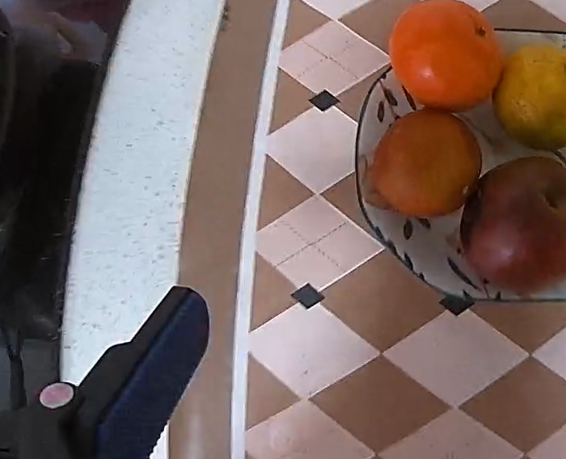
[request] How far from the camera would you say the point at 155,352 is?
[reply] ~9.7 centimeters.
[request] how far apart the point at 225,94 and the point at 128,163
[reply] ~8.3 centimeters.
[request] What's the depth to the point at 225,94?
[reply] ~32.1 centimeters.
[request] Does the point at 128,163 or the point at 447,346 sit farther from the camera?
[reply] The point at 128,163.
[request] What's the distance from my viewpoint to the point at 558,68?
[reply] ~20.6 centimeters.
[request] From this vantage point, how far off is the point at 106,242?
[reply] ~32.5 centimeters.
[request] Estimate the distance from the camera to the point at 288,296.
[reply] ~28.8 centimeters.
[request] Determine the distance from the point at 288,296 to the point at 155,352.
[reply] ~19.3 centimeters.
